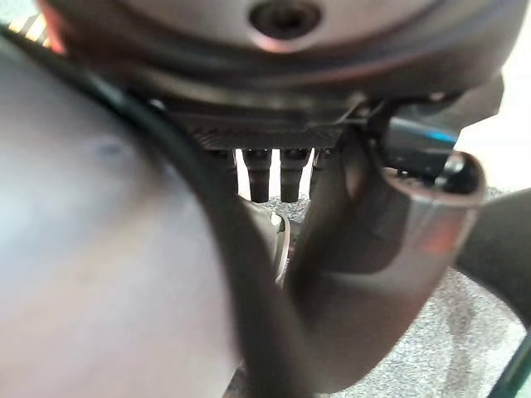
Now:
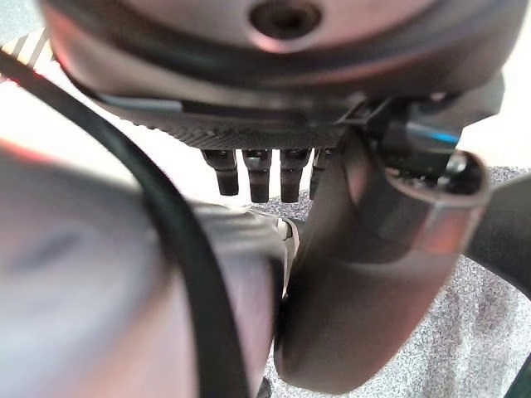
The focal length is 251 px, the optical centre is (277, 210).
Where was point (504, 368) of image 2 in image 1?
[480, 382]
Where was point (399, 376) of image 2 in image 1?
[380, 384]
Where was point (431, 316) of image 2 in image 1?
[415, 325]
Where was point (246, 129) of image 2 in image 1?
on the gripper
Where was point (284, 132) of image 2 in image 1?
on the gripper
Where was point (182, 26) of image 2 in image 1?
on the gripper
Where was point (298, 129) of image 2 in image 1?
on the gripper
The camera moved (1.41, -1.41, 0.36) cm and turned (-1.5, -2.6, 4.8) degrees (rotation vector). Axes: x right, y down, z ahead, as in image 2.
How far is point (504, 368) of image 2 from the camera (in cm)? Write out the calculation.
In image 1: (480, 382)
Lens distortion: small
Without the rotation = (480, 382) rotated by (1.5, 2.6, -4.8) degrees = (510, 361)
Disparity in y = 361 - 368 = -7 px, too small to triangulate
Depth ≈ 51.2 cm
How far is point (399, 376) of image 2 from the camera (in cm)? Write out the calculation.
In image 1: (380, 384)
Lens distortion: small
Without the rotation = (380, 384) rotated by (1.5, 2.6, -4.8) degrees = (406, 368)
Disparity in y = 368 - 376 = -8 px, too small to triangulate
Depth ≈ 49.7 cm
